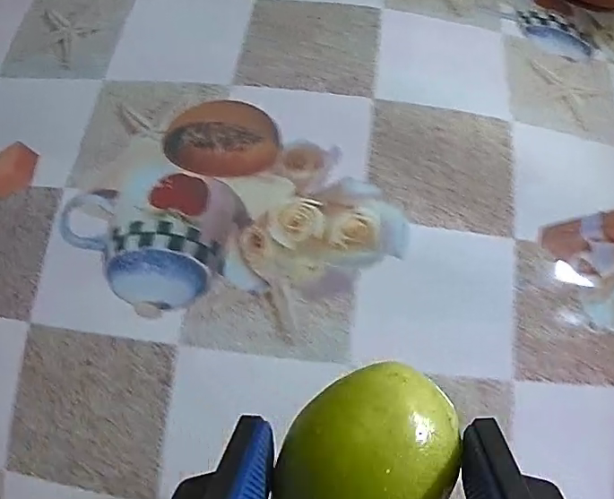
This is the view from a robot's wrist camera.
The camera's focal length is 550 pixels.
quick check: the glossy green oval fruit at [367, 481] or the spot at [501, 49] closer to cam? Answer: The glossy green oval fruit at [367, 481]
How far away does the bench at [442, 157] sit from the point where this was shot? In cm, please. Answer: 24.2 cm
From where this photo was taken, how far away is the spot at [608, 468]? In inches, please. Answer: 7.5 in
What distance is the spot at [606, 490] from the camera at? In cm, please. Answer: 18.8 cm
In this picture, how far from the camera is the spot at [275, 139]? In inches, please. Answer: 9.6 in
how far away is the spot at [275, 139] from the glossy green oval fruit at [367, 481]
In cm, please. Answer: 17.3 cm
